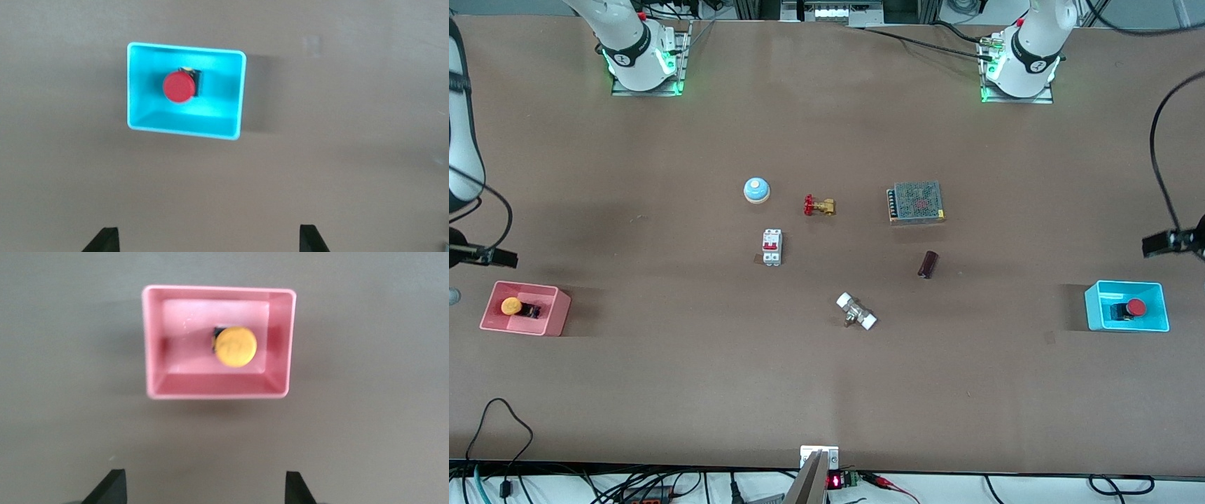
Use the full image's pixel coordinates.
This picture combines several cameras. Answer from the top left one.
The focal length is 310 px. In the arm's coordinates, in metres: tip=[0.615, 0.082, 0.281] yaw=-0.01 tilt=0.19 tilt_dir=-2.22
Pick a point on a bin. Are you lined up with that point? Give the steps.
Bin: at (185, 128)
Going straight down, the gripper lands at: (245, 114)
Offset right in the image ≈ -0.074 m
Offset up in the image ≈ -0.006 m
Image right, in the arm's axes = (cos(yaw), sin(yaw)) = (cos(-0.01), sin(-0.01)) = (1.000, -0.010)
Image up, in the arm's axes = (-sin(yaw), cos(yaw)) = (0.010, 1.000)
Move = offset right · image right + offset up · image up = -0.074 · (1.000, -0.010) + (-0.006) · (0.010, 1.000) = (-0.074, -0.005) m
Goal = tip + move = (0.615, 0.082) + (-0.074, -0.005) = (0.541, 0.077) m
Length of the move = √((-0.074)² + (-0.005)²) = 0.074 m
Lined up (within 0.02 m)? 0.074 ≥ 0.02, so no
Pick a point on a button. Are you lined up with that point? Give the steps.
Button: at (178, 86)
Going straight down, the gripper lands at: (245, 114)
Offset right in the image ≈ -0.073 m
Offset up in the image ≈ 0.052 m
Image right, in the arm's axes = (cos(yaw), sin(yaw)) = (cos(-0.01), sin(-0.01)) = (1.000, -0.010)
Image up, in the arm's axes = (-sin(yaw), cos(yaw)) = (0.010, 1.000)
Move = offset right · image right + offset up · image up = -0.073 · (1.000, -0.010) + 0.052 · (0.010, 1.000) = (-0.072, 0.053) m
Goal = tip + move = (0.615, 0.082) + (-0.072, 0.053) = (0.543, 0.135) m
Length of the move = √((-0.072)² + 0.053²) = 0.089 m
Lined up (within 0.02 m)? 0.089 ≥ 0.02, so no
